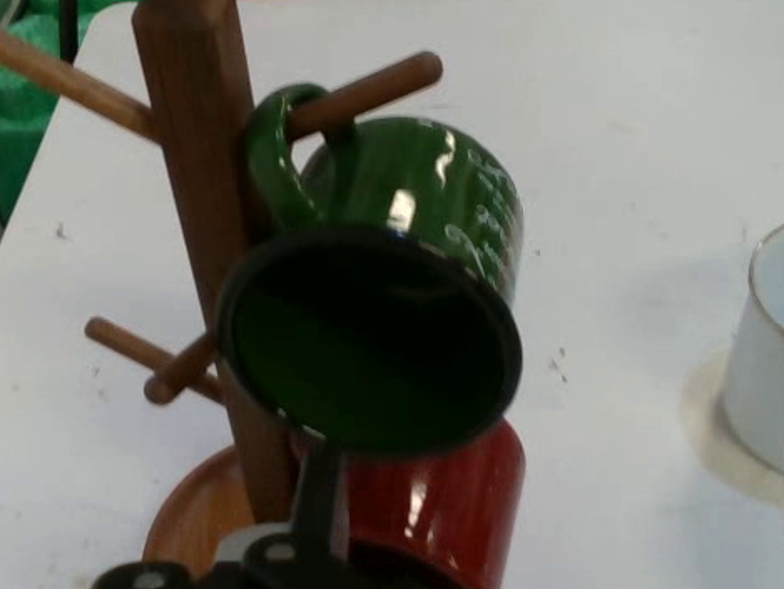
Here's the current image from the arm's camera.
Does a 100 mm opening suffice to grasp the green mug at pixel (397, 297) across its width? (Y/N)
Y
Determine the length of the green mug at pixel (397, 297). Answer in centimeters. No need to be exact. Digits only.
11
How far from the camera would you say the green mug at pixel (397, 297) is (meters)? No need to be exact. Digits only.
0.36
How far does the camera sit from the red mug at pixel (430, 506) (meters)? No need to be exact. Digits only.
0.37
